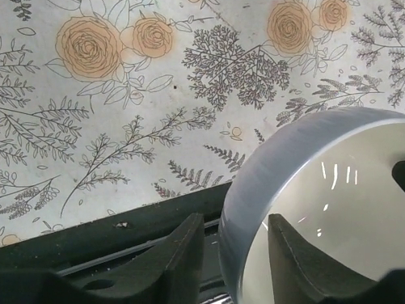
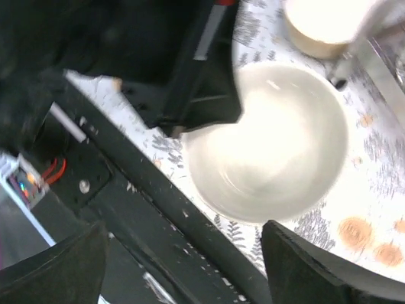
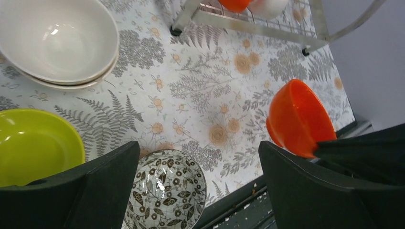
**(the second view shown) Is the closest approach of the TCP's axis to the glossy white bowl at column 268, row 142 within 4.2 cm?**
nope

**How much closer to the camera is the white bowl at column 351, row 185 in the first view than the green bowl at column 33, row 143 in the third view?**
6.5 cm

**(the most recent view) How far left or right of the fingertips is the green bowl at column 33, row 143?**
20.6 cm to the left

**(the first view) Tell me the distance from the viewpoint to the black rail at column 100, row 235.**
25.3 cm

